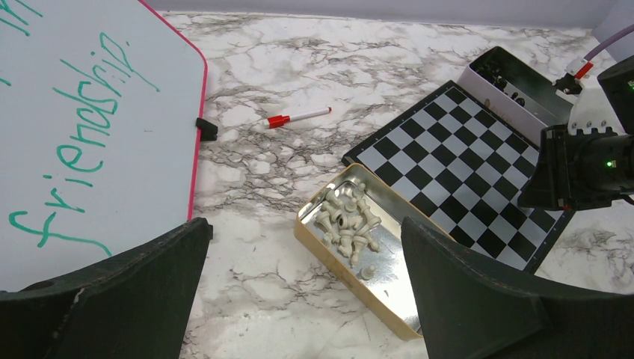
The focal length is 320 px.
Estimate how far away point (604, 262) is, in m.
0.46
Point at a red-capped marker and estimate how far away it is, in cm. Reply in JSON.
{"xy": [278, 120], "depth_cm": 48.0}
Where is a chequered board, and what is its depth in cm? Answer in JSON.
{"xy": [448, 155], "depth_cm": 48.8}
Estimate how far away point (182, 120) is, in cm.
41.1
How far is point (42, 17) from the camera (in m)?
0.29
